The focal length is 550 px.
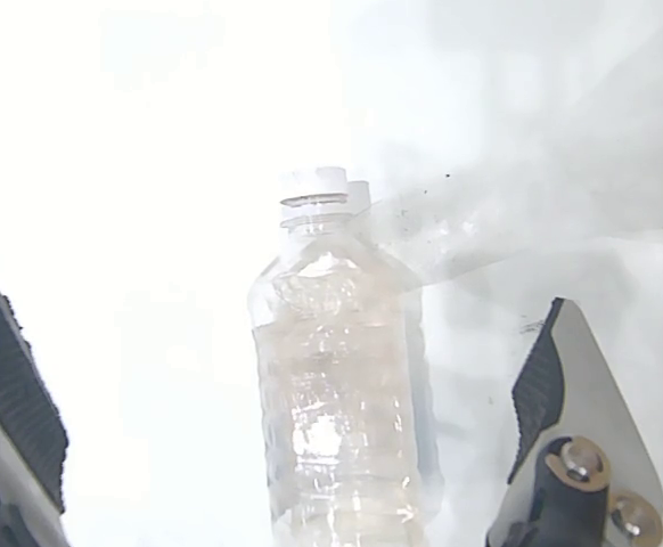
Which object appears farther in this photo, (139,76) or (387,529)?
(139,76)

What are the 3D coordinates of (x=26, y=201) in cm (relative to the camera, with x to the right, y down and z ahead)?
(-17.1, -4.1, 29.0)

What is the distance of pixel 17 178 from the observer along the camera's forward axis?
0.290m

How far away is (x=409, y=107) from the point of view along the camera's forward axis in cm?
25.7

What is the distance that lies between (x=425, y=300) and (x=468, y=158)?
6.7 cm

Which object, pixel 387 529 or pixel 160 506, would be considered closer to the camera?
pixel 387 529

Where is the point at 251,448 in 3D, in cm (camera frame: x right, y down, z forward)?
(-4.1, 9.0, 27.7)

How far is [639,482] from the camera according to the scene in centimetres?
9.0

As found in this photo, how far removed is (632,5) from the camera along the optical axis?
240 mm

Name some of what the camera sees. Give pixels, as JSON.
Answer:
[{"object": "clear plastic bottle", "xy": [343, 411]}]

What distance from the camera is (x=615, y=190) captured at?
0.245 meters

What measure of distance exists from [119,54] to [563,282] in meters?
0.247

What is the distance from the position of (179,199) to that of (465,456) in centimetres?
18.9

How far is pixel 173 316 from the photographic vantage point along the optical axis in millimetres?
280

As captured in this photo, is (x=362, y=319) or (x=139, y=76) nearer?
(x=362, y=319)

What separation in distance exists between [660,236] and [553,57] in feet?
0.296

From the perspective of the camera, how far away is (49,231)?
0.948 ft

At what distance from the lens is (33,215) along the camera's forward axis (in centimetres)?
29.0
